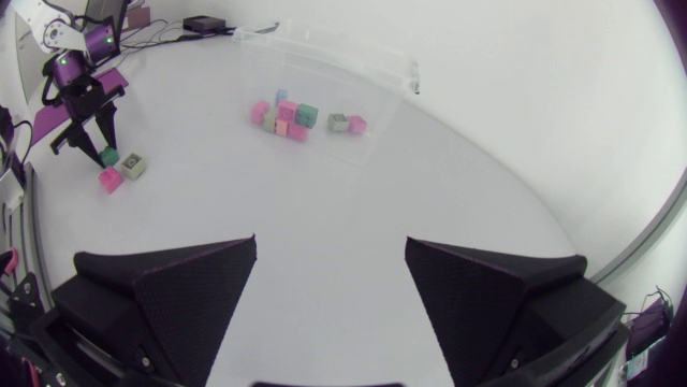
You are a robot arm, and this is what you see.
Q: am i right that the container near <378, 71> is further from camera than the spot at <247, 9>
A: no
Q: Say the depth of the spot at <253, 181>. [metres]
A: 0.339 m
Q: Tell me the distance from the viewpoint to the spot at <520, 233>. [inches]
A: 15.8 in
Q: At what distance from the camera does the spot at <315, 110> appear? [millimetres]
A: 360 mm
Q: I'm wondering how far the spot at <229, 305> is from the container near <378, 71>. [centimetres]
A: 29.2 cm
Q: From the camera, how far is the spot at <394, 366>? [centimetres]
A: 20.4 cm
